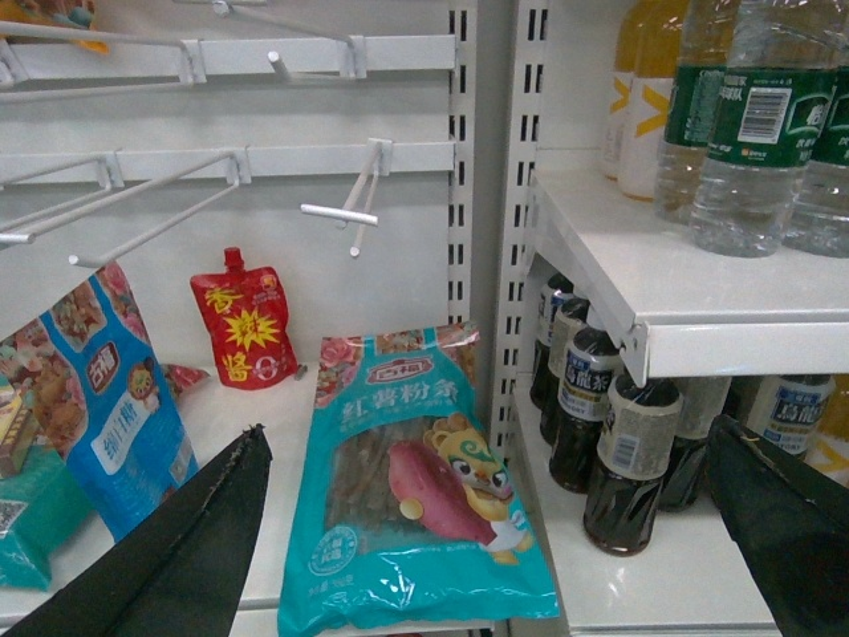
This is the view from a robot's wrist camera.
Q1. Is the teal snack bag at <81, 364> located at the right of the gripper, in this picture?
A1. no

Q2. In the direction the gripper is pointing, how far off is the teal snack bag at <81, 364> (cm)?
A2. 22.8cm

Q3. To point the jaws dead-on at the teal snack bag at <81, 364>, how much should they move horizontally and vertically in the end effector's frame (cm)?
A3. left 25.0cm, down 13.6cm

